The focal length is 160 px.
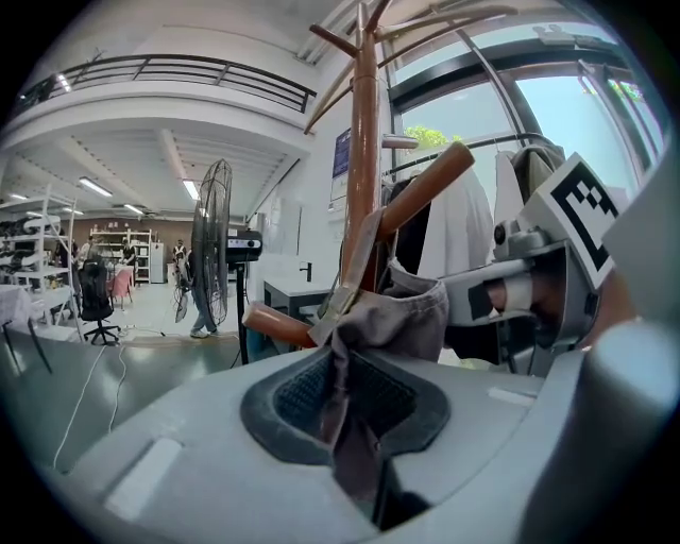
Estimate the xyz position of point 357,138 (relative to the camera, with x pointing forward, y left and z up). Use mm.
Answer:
(131, -17, 130)

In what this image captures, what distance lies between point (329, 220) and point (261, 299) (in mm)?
1040

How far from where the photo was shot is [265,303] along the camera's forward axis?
1505mm

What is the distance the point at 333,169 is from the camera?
128.2 cm

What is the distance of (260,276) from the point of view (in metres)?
1.547

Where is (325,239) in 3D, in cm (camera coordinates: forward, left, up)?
(137.5, 12.8, 27.1)

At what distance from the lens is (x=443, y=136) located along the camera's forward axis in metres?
0.860

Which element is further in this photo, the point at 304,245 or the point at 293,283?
the point at 304,245

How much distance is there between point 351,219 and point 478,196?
664mm

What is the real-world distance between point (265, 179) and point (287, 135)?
1.658m

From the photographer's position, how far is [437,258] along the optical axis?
16.01 inches

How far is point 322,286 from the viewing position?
123.8cm

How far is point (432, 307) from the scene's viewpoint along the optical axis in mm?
97

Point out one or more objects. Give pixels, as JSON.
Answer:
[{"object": "pedestal fan", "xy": [214, 250]}]

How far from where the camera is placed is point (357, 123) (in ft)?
0.429

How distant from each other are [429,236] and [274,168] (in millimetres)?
3125

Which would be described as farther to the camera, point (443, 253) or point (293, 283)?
point (293, 283)

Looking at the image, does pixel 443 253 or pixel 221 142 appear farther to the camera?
pixel 221 142
